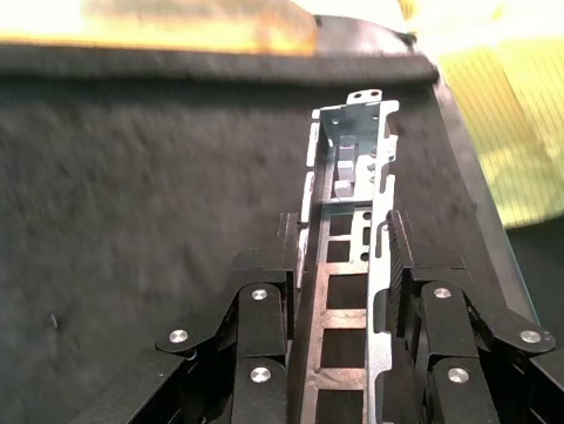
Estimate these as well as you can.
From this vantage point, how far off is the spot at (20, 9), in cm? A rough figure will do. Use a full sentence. The distance between the lens and the spot at (20, 9) is 26cm.
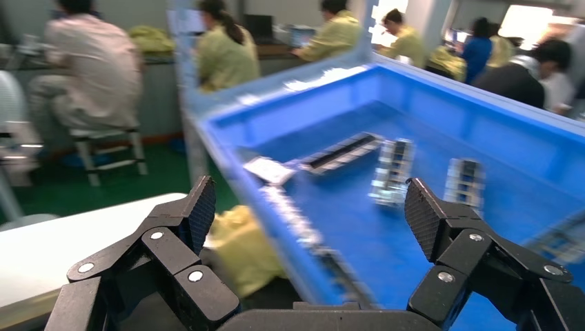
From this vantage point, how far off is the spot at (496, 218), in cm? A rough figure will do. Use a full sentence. The distance between the lens and the spot at (496, 218) is 34cm.
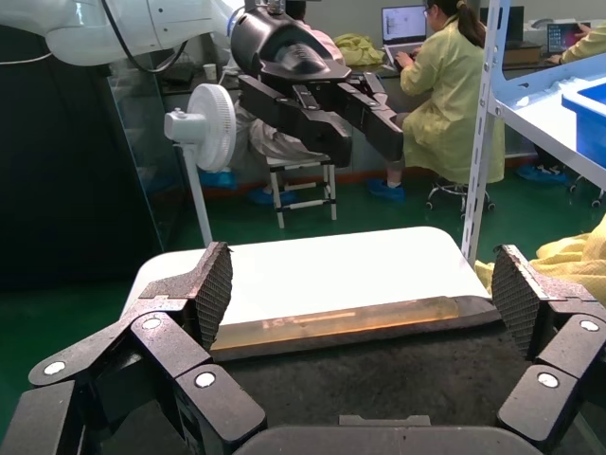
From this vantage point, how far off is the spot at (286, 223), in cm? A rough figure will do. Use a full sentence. The distance between the lens and the spot at (286, 223) is 246cm.
